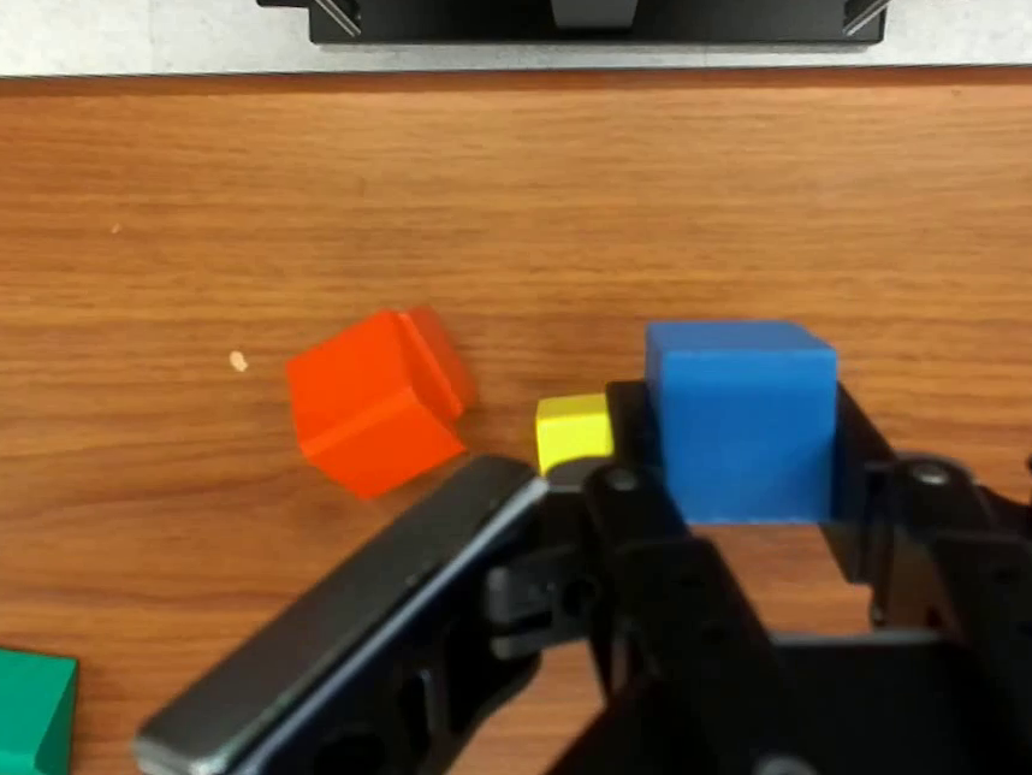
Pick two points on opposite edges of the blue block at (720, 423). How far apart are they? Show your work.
True size ~ 3.1 cm
Edges: (657, 423), (837, 423)
Size in pixels = 837 - 657 = 180 px
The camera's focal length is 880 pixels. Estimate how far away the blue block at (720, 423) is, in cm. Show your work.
Distance = focal length * true size / size in pixels = 880 * 3.1 / 180 = 15.2 cm
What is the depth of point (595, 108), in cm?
23.2
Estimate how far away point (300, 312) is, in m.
0.24
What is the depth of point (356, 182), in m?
0.23
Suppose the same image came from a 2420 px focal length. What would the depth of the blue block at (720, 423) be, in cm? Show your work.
Distance = focal length * true size / size in pixels = 2420 * 3.1 / 180 = 41.7 cm
